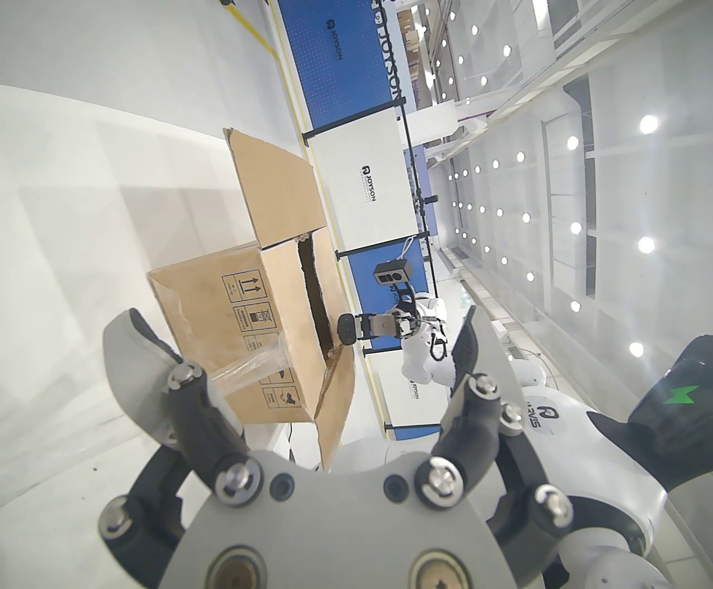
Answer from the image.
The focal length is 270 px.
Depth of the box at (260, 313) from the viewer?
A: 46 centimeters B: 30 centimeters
B
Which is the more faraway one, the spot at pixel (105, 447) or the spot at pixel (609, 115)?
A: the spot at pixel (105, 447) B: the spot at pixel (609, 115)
B
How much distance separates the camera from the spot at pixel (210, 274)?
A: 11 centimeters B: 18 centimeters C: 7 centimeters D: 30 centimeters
D
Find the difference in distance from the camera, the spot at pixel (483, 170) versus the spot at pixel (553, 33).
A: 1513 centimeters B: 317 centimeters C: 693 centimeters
B
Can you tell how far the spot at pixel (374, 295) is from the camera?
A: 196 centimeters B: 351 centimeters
B
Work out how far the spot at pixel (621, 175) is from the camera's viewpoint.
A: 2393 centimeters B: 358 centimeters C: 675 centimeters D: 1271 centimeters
B
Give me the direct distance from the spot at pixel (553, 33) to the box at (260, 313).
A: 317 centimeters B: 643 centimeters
B
